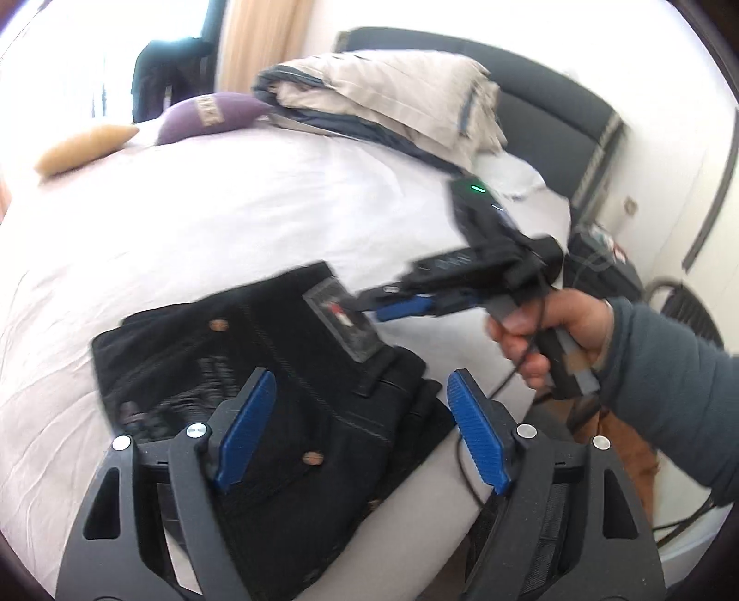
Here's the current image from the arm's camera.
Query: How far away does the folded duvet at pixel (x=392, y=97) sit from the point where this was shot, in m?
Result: about 0.774 metres
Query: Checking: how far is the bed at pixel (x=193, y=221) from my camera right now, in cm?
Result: about 37.2 centimetres
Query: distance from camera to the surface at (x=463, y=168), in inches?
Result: about 34.2 inches
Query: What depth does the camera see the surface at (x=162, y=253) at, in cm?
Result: about 30.7 centimetres
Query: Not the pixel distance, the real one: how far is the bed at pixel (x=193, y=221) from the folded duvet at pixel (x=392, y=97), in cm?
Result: about 76.3 centimetres
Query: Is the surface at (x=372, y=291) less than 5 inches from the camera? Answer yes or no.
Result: no
